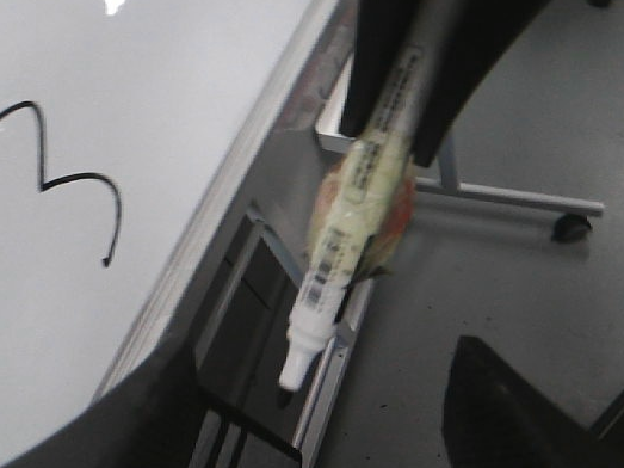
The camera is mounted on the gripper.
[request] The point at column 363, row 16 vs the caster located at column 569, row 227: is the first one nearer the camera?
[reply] Yes.
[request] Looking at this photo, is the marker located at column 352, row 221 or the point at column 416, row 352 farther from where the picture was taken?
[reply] The point at column 416, row 352.
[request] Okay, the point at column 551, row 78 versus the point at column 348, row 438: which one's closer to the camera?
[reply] The point at column 348, row 438.
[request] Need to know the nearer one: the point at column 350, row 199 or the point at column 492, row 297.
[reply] The point at column 350, row 199.
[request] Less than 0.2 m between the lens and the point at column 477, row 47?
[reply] Yes.
